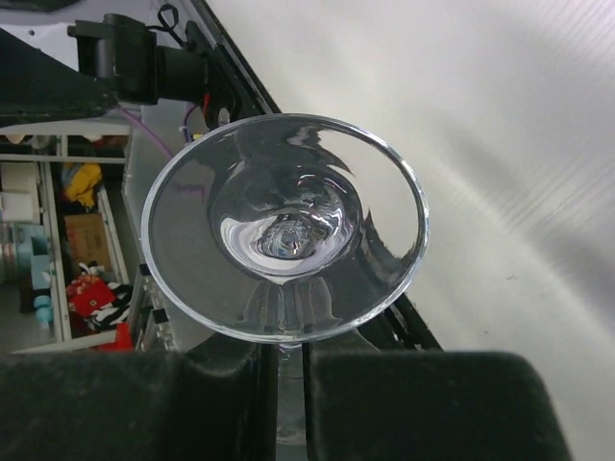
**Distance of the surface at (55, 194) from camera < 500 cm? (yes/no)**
Yes

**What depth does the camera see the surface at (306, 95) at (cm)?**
33.5 cm

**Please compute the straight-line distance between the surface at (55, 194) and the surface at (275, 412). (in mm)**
3014 mm

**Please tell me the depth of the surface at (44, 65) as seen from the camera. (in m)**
0.174 m

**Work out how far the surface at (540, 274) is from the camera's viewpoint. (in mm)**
194 mm

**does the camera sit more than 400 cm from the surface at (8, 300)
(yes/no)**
No

